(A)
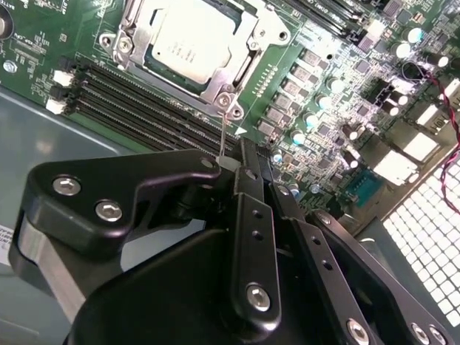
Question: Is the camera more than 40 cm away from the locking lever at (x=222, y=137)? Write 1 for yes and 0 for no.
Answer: 0

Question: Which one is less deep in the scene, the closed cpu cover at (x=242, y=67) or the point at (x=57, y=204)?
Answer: The point at (x=57, y=204).

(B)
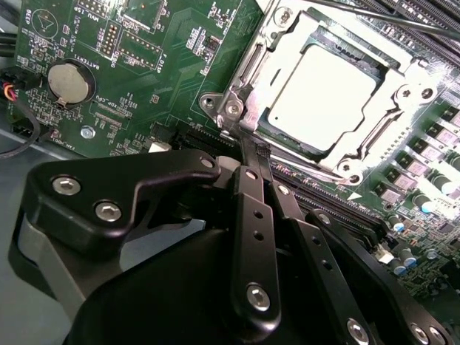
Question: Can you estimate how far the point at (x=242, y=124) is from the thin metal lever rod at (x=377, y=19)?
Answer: 7.6 cm.

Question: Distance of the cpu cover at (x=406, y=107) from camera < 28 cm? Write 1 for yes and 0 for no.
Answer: 1

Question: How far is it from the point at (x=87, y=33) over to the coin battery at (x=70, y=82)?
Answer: 2.5 cm.

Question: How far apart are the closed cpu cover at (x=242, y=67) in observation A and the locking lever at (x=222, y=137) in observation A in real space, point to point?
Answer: 4.9 cm.

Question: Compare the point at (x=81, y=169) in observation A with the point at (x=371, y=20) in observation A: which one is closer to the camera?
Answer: The point at (x=81, y=169) in observation A.

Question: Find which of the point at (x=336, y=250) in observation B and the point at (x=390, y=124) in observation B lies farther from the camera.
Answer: The point at (x=390, y=124) in observation B.

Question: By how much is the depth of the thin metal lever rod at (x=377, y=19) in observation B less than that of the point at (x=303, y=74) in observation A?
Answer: 5.2 cm.

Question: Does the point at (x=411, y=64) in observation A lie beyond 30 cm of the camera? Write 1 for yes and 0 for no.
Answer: 0

